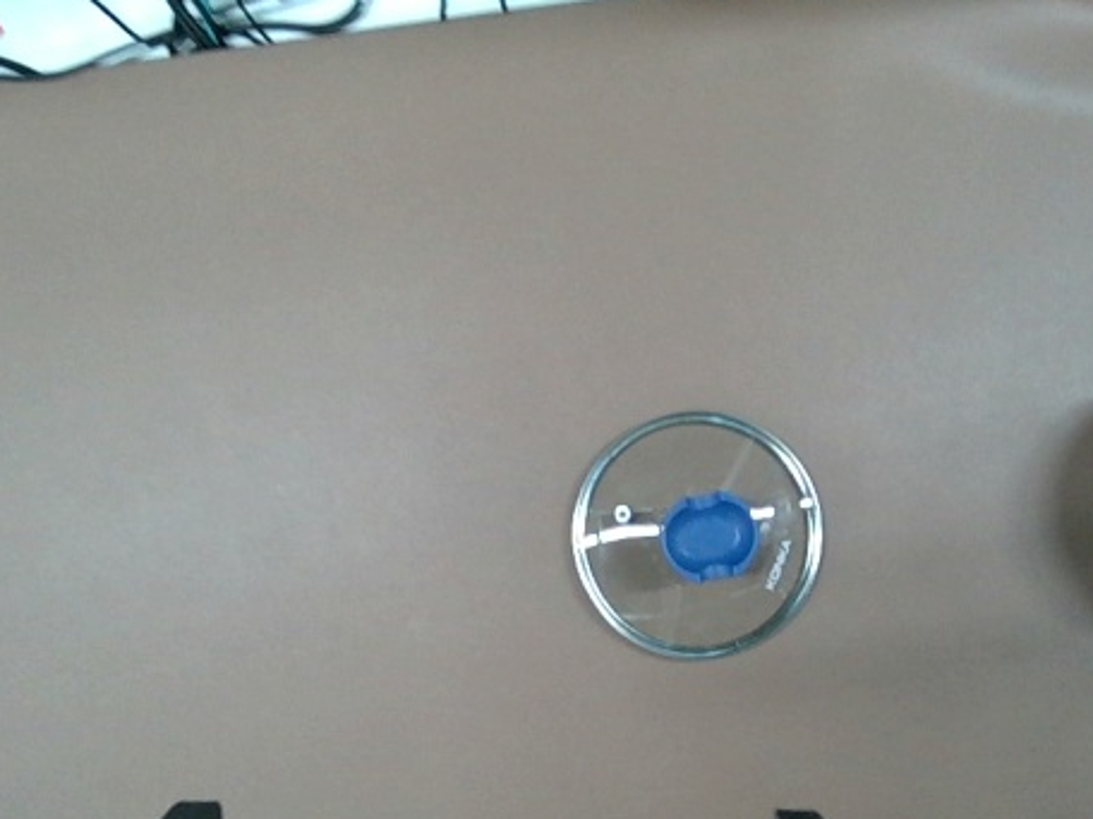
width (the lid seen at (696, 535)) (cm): 17.5
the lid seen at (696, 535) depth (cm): 60.0
